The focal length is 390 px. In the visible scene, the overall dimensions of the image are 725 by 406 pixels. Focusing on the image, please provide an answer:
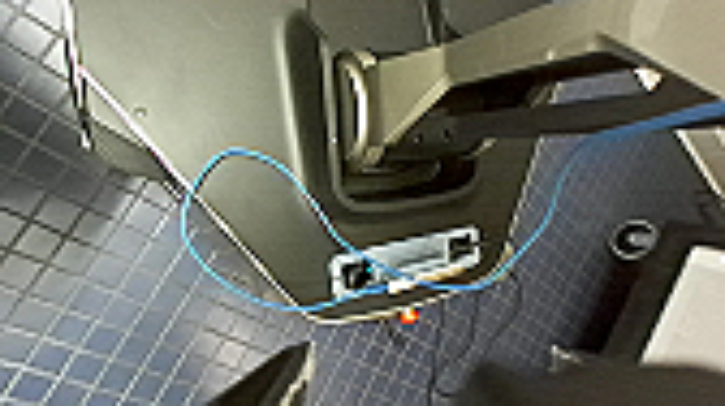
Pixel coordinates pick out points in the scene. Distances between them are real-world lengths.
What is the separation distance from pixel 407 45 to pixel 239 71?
23.2 cm

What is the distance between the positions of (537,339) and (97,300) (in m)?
1.086

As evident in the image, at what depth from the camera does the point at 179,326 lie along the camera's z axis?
68.6 cm

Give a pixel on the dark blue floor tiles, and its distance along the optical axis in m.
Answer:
[97,287], 0.623 m

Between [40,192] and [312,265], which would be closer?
[312,265]

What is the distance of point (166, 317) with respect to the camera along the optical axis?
67.5cm

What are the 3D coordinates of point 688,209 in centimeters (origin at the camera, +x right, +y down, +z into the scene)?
(121.9, -1.4, 141.0)

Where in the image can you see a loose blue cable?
[183, 213]

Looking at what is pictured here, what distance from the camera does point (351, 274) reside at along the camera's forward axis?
0.444 m

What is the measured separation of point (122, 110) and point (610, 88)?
4.210 feet

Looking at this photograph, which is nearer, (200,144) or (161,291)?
(200,144)

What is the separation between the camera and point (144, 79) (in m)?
0.356

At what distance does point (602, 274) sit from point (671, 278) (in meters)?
0.226

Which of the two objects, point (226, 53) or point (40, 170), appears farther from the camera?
point (40, 170)

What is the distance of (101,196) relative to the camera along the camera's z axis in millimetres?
612

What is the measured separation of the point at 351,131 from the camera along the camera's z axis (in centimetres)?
38.7

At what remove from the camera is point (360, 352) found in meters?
0.855

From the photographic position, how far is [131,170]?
17.22 inches

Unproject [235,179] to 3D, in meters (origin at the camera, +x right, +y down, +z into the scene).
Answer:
(-0.123, -0.034, 0.389)
